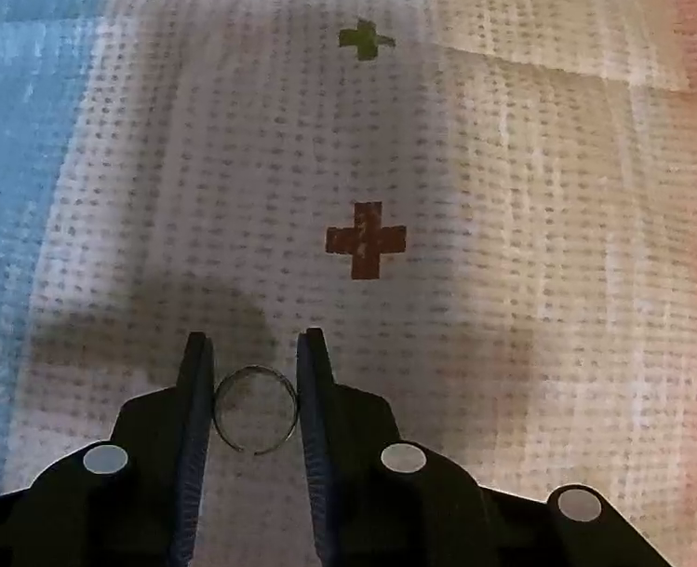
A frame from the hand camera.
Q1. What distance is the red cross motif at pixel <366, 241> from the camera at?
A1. 14.2cm

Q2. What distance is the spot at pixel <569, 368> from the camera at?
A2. 14.1cm

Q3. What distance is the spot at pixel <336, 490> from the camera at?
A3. 7.9cm

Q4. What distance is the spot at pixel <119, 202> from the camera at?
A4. 14.0cm

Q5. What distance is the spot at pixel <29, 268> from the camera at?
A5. 13.4cm

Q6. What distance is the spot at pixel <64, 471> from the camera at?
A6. 7.2cm

